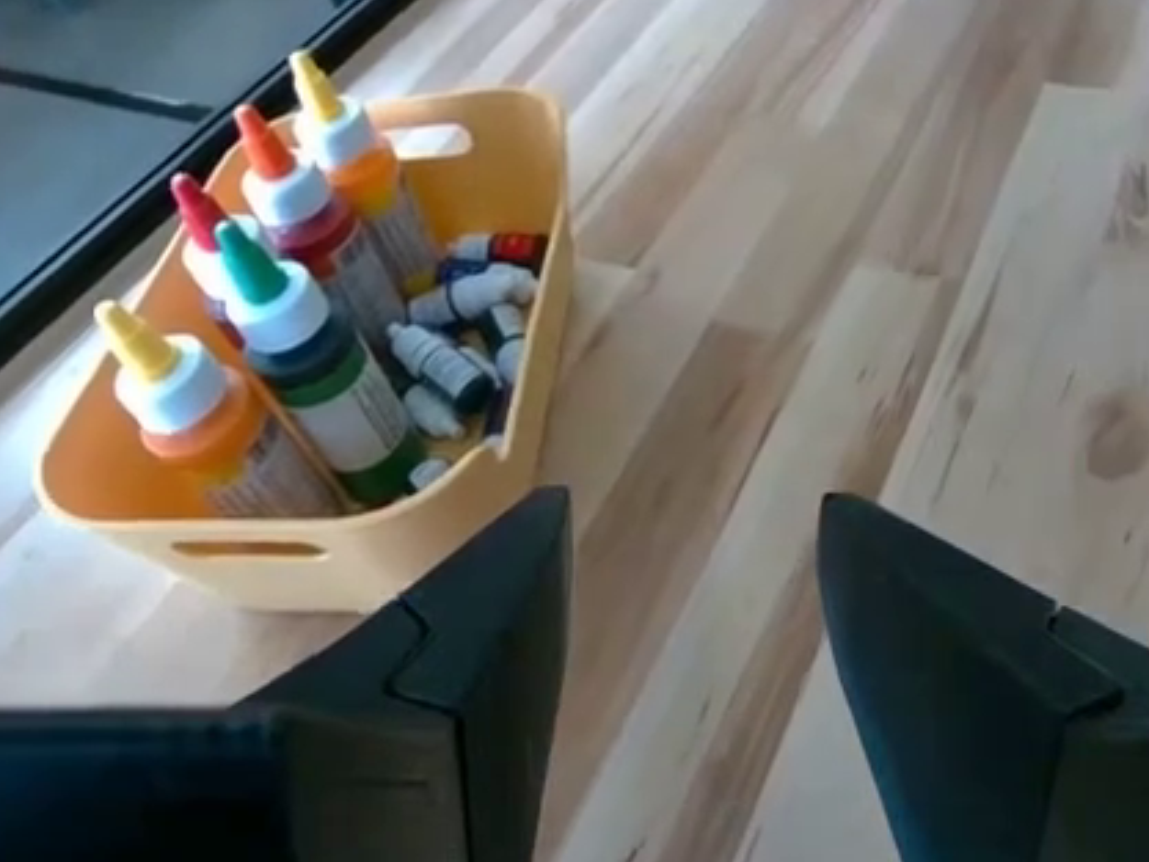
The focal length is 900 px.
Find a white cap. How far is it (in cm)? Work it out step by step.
Location: (172, 403)
Edge pixels: (132, 414), (214, 358)
Apparent size = √((214 − 132)² + (414 − 358)²) = 99 px
Physical size ≈ 2.8 cm
Depth = focal length × physical size / apparent size = 900 × 2.8 / 99 = 25.5 cm
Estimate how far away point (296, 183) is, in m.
0.312
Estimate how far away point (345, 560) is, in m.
0.255
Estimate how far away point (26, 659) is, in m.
0.321
